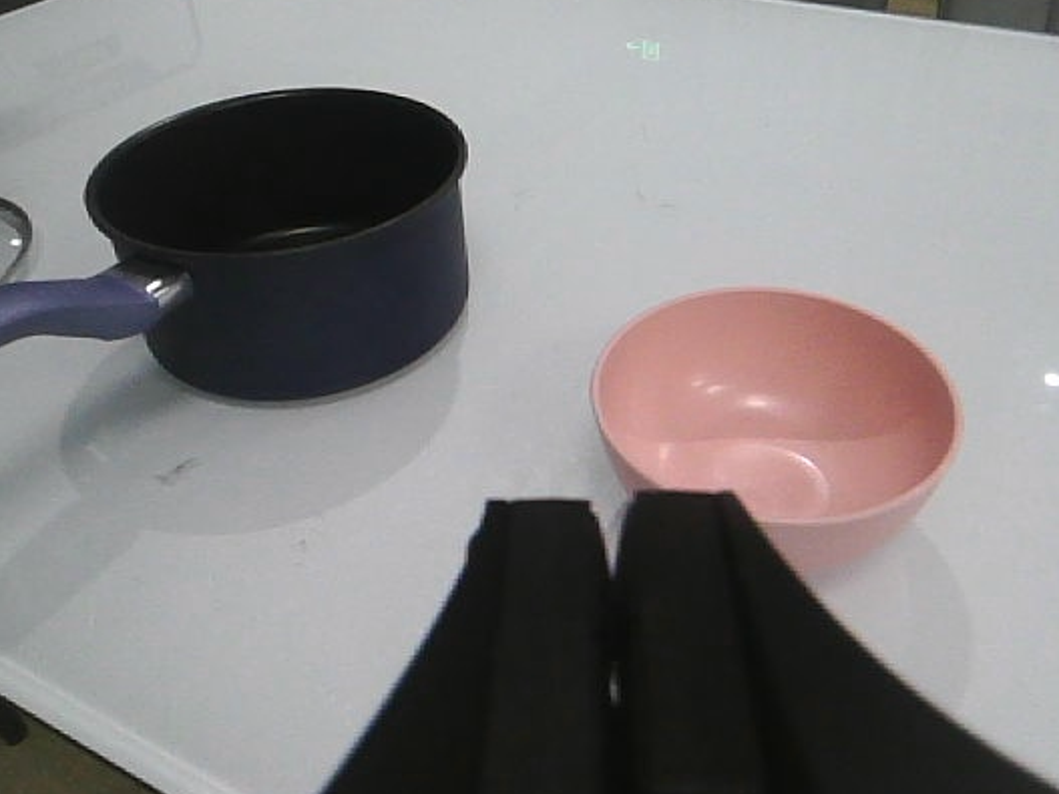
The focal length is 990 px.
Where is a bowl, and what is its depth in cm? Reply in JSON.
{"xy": [784, 399], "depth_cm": 42.4}
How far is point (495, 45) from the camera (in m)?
0.825
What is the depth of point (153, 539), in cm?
39.0
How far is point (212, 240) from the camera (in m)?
0.530
